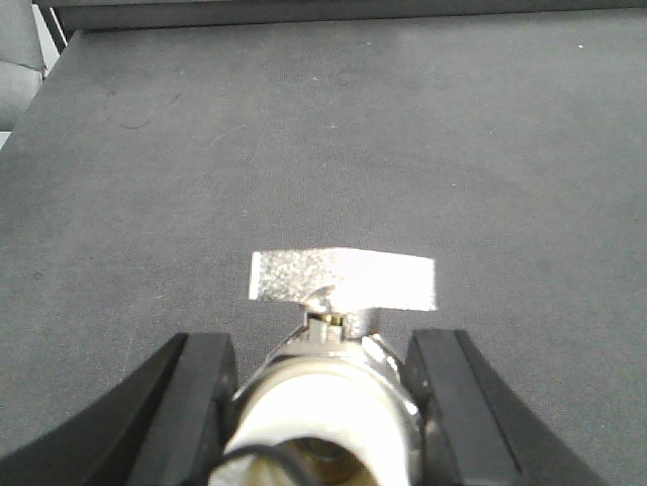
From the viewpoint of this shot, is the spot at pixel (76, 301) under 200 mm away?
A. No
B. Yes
A
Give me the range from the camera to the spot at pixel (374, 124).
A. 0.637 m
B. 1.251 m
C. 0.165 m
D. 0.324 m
A
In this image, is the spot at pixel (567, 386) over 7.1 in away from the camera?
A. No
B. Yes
B
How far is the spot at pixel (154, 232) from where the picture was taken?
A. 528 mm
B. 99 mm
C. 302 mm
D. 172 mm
A
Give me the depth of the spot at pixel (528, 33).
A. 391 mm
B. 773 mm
B
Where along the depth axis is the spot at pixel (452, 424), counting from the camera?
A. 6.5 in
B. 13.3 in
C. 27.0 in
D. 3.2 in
D
